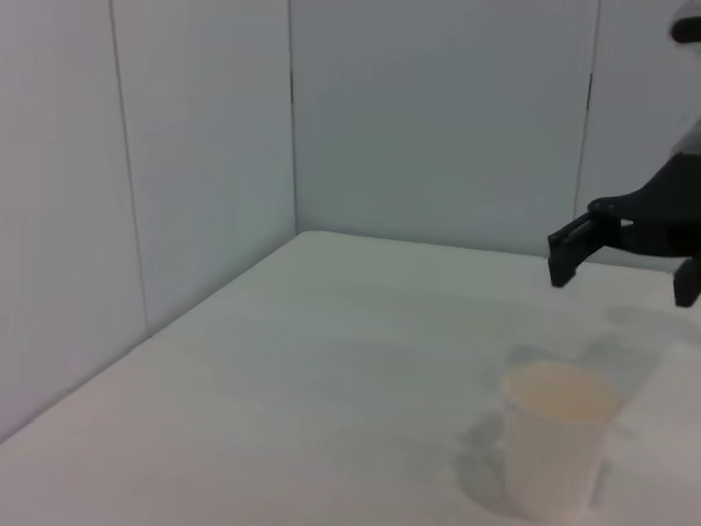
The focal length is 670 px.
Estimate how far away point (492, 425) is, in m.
0.53
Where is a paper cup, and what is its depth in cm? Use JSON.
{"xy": [558, 449], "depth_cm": 39.3}
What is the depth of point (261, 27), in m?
0.85
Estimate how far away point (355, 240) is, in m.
0.97
